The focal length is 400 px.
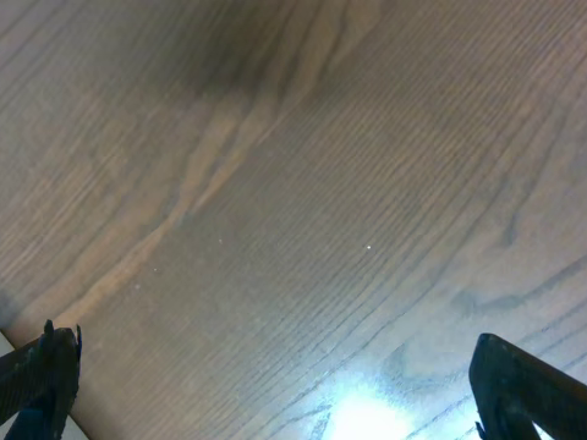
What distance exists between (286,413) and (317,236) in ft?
0.455

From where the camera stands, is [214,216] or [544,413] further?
[214,216]

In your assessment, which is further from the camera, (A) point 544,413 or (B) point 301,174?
(B) point 301,174

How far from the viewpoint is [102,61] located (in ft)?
1.061

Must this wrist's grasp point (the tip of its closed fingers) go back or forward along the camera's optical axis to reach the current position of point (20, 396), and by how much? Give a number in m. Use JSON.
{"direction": "back", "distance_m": 0.023}

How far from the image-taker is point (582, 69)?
0.278m

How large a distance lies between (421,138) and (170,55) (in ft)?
0.680

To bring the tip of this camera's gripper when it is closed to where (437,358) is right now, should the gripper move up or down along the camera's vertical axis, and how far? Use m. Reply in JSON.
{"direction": "down", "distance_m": 0.066}

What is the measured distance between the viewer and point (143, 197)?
31.9cm

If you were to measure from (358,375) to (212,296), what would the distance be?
4.99 inches

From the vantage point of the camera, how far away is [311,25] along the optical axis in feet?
0.985

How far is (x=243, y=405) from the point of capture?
1.014 ft

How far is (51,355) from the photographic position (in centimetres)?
8.2

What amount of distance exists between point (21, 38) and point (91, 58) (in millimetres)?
73

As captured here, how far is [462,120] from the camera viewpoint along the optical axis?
28.7 cm

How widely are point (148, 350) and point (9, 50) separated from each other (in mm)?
290

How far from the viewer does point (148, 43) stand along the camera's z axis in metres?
0.318

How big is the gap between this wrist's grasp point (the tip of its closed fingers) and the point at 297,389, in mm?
230

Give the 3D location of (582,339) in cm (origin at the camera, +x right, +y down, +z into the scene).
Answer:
(19.7, 8.1, 27.8)

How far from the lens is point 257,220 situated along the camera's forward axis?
307 millimetres

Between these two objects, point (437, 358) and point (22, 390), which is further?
point (437, 358)

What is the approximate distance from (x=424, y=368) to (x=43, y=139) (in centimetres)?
36.1

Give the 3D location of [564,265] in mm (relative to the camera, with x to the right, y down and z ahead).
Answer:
(185, 31, 280)

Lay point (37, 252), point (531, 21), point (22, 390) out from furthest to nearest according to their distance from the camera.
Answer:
1. point (37, 252)
2. point (531, 21)
3. point (22, 390)

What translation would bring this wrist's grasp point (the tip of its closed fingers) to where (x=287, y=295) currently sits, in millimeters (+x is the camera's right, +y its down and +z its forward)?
(0, 23, 209)

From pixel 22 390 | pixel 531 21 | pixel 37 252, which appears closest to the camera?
pixel 22 390

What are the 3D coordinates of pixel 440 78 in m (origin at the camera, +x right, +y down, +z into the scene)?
(0.106, -0.102, 0.289)
